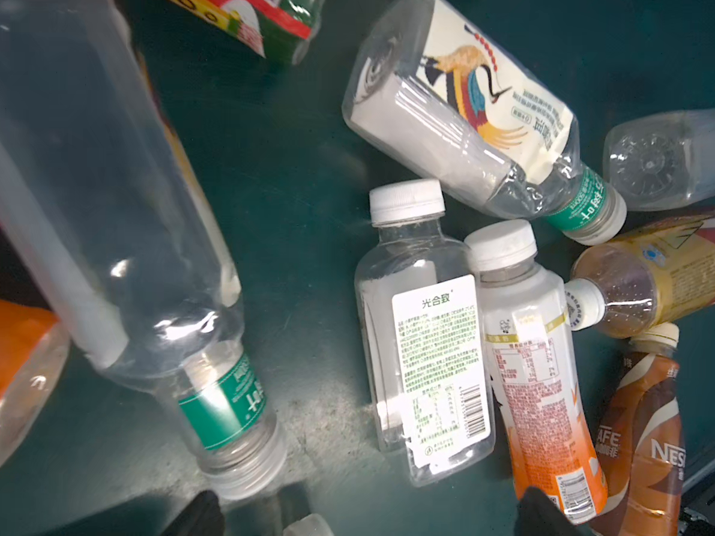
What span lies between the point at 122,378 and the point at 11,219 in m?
0.060

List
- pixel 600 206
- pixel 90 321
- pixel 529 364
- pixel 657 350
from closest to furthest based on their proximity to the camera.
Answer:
1. pixel 90 321
2. pixel 529 364
3. pixel 600 206
4. pixel 657 350

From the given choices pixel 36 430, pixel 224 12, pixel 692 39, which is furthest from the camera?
pixel 692 39

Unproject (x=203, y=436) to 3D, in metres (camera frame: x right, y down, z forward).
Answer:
(-0.065, 0.067, 0.174)

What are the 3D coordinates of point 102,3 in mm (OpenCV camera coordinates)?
(-80, -78, 129)

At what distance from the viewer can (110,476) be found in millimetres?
200

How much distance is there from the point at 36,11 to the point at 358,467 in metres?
0.248

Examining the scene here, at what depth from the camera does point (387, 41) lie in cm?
19.2

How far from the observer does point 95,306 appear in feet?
0.452

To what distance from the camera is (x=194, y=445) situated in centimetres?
17.8

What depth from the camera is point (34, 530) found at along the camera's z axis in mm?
190

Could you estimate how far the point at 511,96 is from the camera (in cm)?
20.6

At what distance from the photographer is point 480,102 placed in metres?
0.194

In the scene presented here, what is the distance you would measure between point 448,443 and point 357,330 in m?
0.078

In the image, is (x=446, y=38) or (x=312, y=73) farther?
(x=312, y=73)

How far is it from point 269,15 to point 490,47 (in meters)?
0.106

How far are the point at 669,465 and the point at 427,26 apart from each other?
32.7 cm

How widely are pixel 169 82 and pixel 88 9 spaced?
69 mm

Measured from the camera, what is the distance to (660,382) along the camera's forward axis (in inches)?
12.18

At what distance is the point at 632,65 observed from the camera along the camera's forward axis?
0.316 meters

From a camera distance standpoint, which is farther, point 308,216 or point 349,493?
point 349,493

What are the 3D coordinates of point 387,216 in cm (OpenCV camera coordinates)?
(1.6, -2.5, 21.6)

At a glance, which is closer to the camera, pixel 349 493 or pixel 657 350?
pixel 349 493
